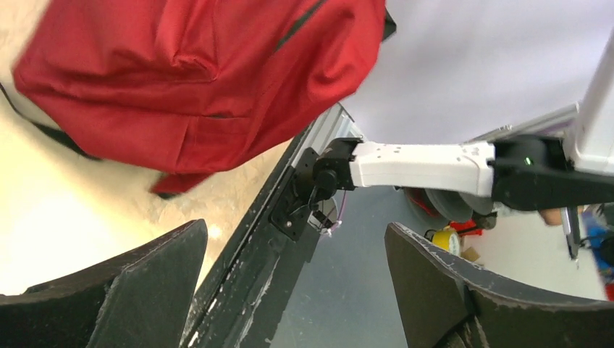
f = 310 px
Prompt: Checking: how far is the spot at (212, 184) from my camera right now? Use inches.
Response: 19.1

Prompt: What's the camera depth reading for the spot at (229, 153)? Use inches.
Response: 12.5

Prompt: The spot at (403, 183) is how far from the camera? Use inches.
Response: 18.0

